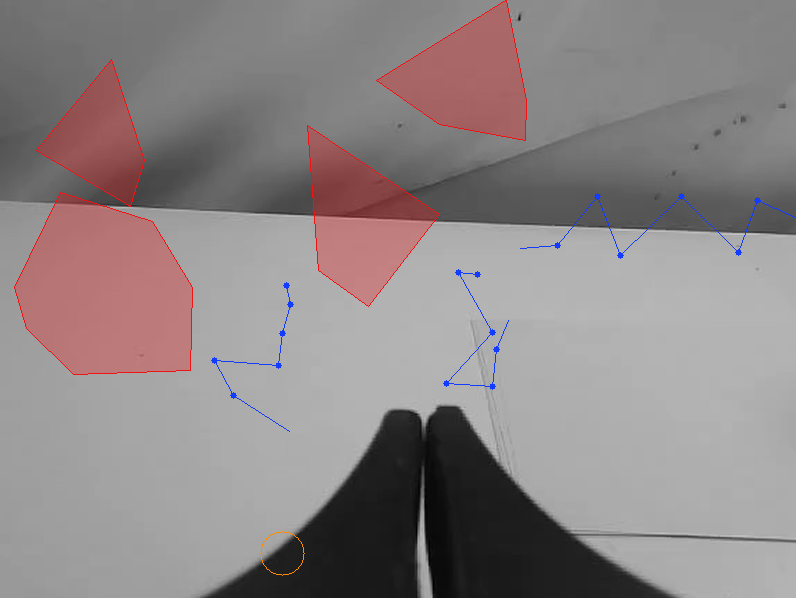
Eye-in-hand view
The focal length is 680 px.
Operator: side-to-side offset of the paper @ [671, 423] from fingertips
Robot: 0.163 meters to the right, approximately.
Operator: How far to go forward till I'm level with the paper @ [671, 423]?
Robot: Estimated 0.292 meters.
